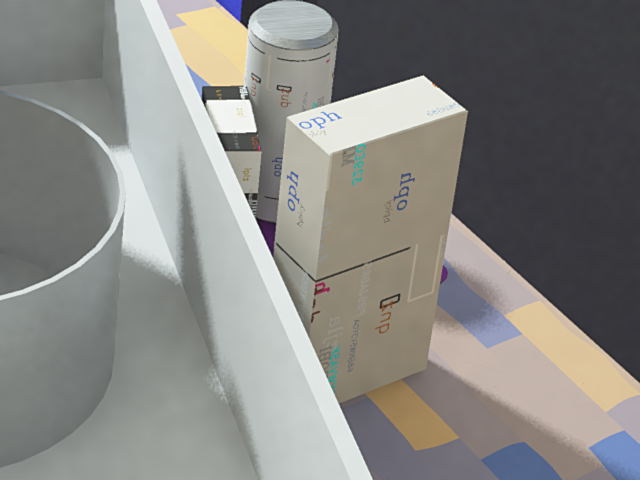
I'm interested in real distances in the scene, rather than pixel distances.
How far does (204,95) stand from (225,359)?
17.4cm

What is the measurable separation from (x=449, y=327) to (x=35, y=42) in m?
0.352

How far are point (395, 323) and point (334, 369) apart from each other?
4.3cm

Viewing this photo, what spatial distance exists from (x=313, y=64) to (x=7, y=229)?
204mm

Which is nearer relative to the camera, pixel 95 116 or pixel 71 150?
pixel 71 150

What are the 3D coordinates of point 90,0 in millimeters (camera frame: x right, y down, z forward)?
(-151, -158, 1302)

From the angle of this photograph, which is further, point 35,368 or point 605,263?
point 605,263

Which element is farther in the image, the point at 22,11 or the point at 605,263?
the point at 605,263

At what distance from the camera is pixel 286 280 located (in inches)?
41.45

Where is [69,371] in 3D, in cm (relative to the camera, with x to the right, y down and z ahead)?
(-13.0, 6.8, 102.7)

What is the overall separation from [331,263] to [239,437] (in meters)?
0.114

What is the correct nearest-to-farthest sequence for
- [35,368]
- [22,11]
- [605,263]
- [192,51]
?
[35,368] → [22,11] → [192,51] → [605,263]

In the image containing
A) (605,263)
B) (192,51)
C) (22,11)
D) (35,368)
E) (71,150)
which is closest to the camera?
(35,368)

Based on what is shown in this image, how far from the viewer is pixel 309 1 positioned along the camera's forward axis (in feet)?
9.122

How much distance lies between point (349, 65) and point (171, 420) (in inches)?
31.55

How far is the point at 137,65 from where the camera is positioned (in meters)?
1.226

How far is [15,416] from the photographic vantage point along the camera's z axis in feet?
3.331

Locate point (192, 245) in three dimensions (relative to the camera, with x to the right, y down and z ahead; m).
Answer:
(-0.073, 0.003, 1.133)

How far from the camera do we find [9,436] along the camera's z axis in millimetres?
1022

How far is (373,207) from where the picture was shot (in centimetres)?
102.2

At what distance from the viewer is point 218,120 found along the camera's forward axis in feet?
3.767

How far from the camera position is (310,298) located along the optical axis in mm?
1037

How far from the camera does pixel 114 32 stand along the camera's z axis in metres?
1.284
